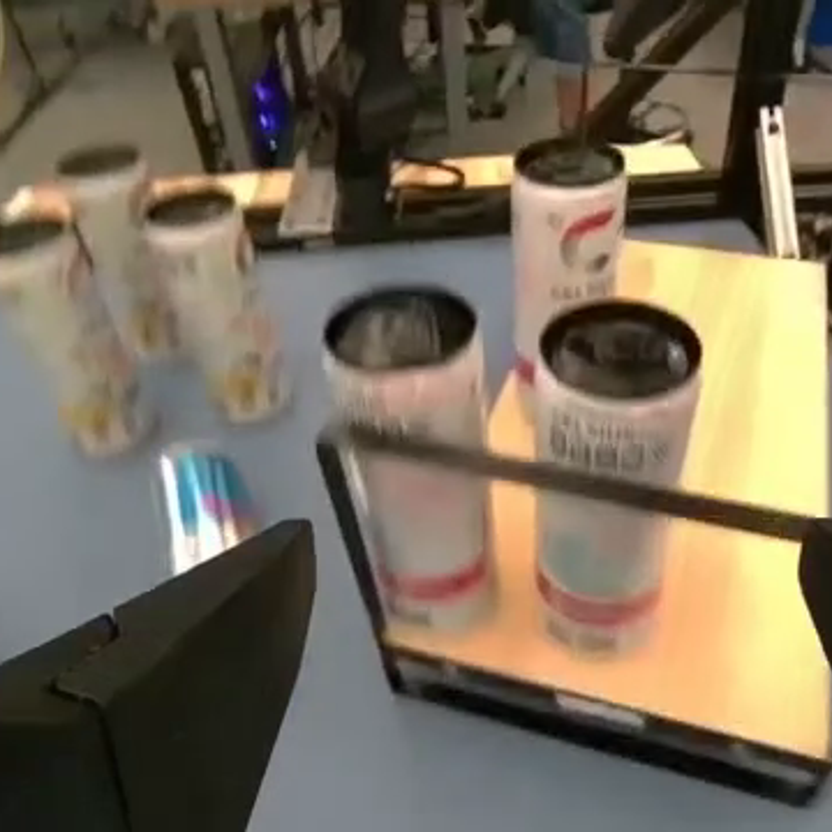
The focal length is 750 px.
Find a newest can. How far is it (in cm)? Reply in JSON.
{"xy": [567, 197], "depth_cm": 35.1}
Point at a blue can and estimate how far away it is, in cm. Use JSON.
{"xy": [202, 486], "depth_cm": 41.1}
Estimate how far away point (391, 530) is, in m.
0.291
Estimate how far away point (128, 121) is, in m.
3.021
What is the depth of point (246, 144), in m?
2.171
